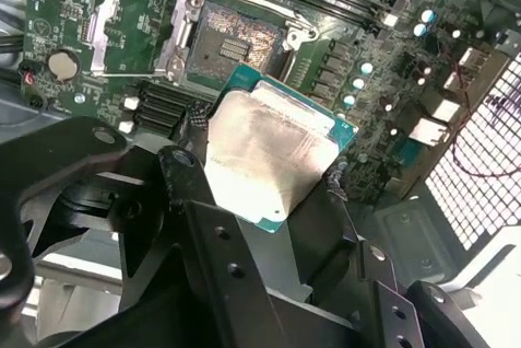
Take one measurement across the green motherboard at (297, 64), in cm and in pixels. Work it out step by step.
True size ≈ 30.1 cm
Edges: (23, 64), (450, 64)
Size in pixels = 450 - 23 = 427 px
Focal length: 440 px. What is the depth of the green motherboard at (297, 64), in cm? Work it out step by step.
Depth = focal length · true size / size in pixels = 440 · 30.1 / 427 = 31.0 cm
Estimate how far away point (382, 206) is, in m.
0.352
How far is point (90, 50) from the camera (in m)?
0.309
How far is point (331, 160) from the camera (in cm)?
14.4
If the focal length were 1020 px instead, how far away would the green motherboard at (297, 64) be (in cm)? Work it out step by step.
Depth = focal length · true size / size in pixels = 1020 · 30.1 / 427 = 71.9 cm
